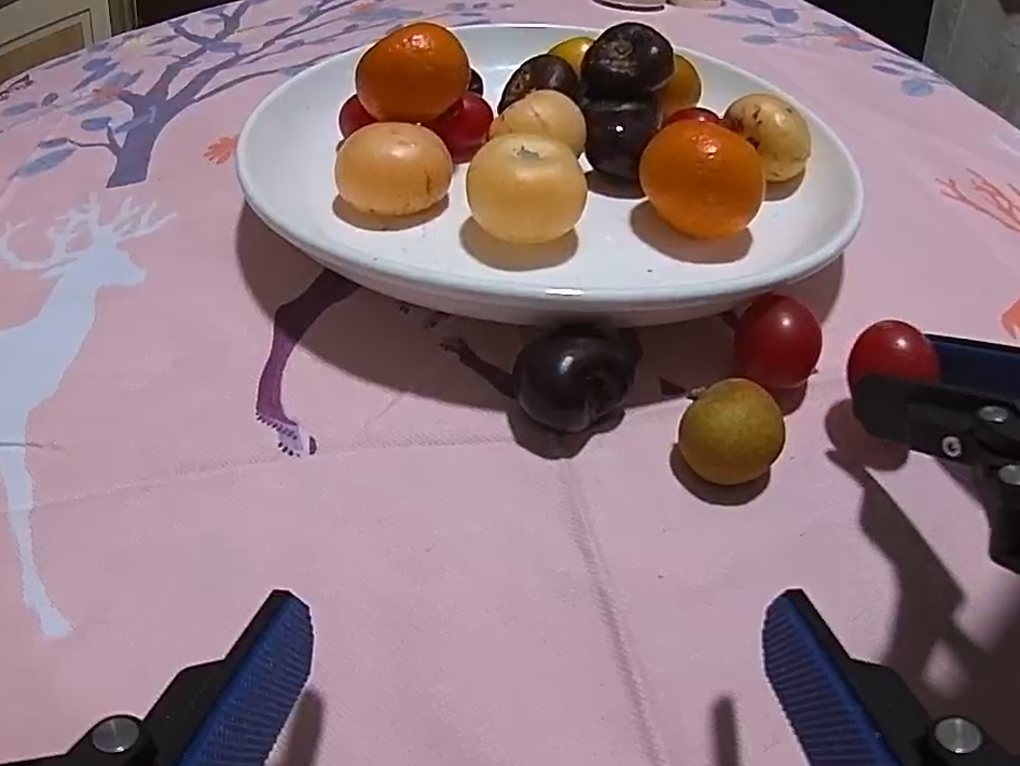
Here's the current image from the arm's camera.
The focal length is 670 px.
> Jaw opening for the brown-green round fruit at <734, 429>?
2.9 centimeters.
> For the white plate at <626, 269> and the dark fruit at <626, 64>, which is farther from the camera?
The dark fruit.
